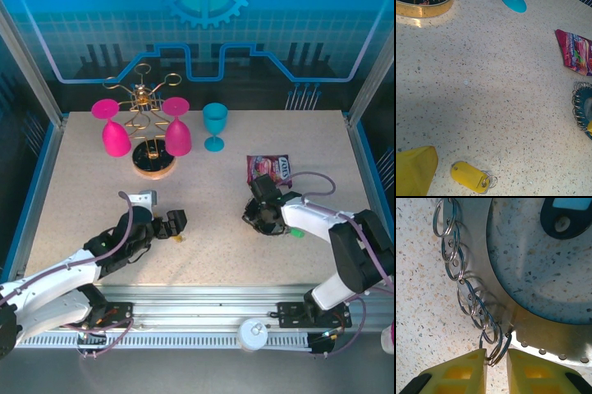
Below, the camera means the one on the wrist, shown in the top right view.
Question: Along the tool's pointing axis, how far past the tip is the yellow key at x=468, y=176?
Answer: 5.6 cm along the approach axis.

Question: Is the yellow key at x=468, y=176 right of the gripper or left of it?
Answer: left

